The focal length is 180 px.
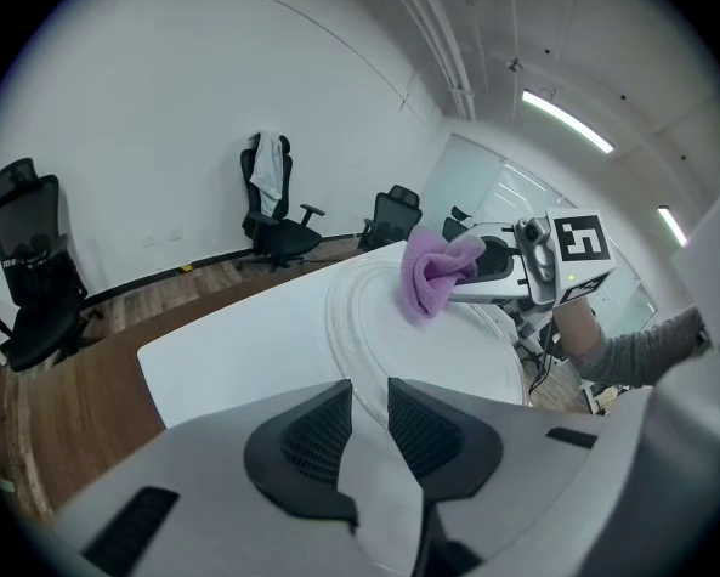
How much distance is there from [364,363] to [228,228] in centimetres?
183.5

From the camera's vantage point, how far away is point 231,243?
1.528m

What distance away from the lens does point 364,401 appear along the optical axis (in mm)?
116

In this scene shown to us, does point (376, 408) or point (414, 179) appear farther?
point (414, 179)

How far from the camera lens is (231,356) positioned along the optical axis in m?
0.104

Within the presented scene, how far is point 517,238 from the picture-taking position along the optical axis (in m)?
0.166

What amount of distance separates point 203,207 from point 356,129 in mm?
1658

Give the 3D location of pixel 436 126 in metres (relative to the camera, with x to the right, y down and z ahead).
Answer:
(1.269, -2.744, 2.361)

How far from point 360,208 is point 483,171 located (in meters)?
2.255

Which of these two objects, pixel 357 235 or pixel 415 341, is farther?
pixel 357 235

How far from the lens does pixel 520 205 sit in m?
2.238

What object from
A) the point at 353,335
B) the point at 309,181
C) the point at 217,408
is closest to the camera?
the point at 217,408

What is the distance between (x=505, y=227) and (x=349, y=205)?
7.648ft

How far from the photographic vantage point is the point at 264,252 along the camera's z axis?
4.372 ft

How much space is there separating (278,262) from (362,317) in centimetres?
173.4

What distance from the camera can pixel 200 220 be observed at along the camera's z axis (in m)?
1.163

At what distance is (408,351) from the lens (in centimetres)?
16.2

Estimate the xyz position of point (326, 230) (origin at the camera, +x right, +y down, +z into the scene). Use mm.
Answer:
(-438, -749, 2274)

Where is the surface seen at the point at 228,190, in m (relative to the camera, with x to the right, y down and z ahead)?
(-1.044, -0.783, 1.184)

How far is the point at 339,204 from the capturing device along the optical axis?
7.055 ft

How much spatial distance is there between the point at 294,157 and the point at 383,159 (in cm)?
123.1

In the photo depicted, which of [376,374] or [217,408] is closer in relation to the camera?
[217,408]

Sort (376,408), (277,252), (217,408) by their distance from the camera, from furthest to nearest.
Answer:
1. (277,252)
2. (376,408)
3. (217,408)
